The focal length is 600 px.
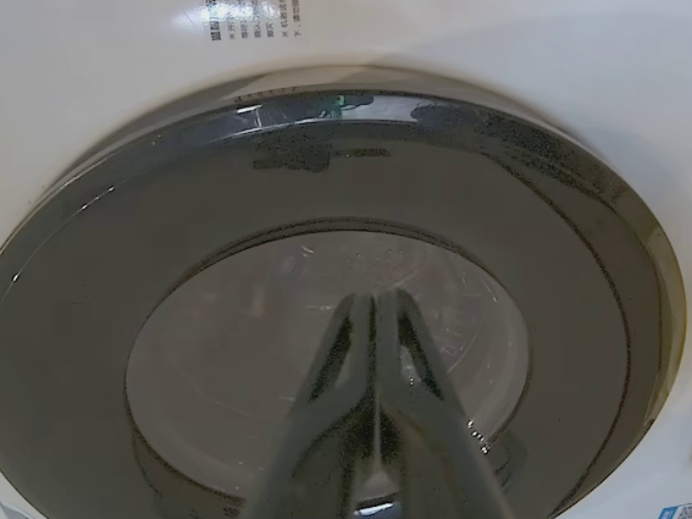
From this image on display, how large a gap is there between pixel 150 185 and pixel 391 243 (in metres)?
0.154

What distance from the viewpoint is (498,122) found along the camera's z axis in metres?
0.276

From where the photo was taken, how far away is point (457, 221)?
1.089 ft

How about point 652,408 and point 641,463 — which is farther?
point 641,463

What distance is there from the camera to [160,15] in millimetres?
281

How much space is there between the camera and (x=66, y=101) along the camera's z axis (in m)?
0.301

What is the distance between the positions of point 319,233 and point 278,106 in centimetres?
11.2

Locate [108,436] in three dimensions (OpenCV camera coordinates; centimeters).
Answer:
(-16.7, 12.5, 42.8)

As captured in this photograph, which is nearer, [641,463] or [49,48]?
[49,48]

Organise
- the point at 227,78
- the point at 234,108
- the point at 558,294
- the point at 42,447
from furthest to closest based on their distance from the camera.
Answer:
1. the point at 42,447
2. the point at 558,294
3. the point at 227,78
4. the point at 234,108

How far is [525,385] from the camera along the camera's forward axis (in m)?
0.442

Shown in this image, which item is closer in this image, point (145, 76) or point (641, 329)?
point (145, 76)

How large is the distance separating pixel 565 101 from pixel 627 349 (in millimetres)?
176

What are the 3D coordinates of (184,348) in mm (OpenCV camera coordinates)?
(-113, 63, 422)

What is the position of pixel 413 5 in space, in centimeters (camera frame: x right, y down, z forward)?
(3.3, -12.7, 28.8)

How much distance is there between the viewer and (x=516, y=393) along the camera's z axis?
454 millimetres

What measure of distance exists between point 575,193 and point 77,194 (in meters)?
0.254

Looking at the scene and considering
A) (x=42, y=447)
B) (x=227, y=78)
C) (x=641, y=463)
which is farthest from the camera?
(x=641, y=463)

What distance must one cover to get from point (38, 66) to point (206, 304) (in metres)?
0.177

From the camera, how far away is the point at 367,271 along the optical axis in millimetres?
398

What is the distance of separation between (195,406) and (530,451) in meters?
0.263

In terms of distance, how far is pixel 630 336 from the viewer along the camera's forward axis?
380mm

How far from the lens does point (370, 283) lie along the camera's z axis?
0.407 meters
